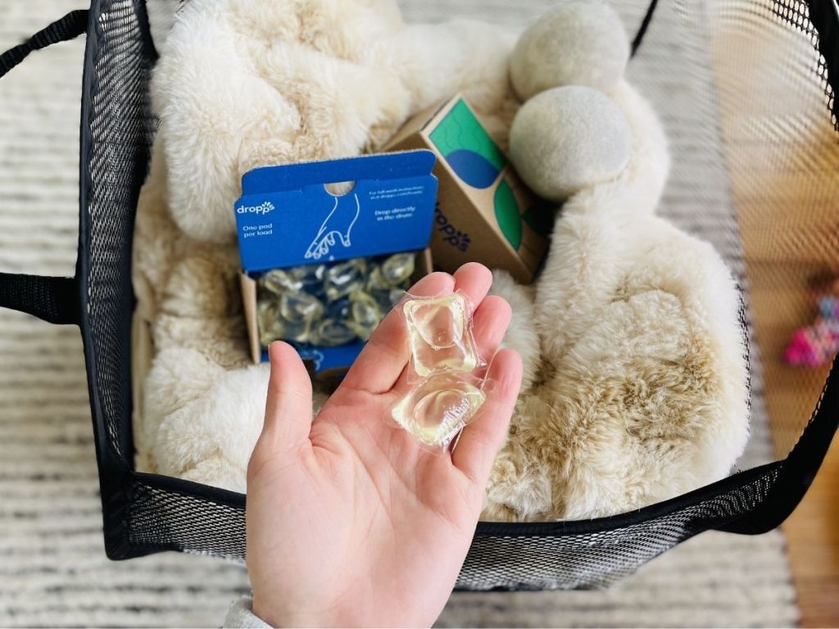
Q1. How much farther from the camera is the spot at pixel (61, 426) than the spot at pixel (718, 354)?
(A) 0.135 metres (B) 0.277 metres (C) 0.572 metres
A1. (A)

Q2. What's the length of the vector from the spot at pixel (61, 426) to the wool dryer ball at (569, 141)?
(A) 0.569 metres (B) 0.874 metres (C) 1.345 metres (D) 0.370 metres
A2. (D)

Q3. Has the wool dryer ball at (569, 141) got more than 1.1 metres of space between it and the camera?
(A) Yes (B) No
A3. (B)

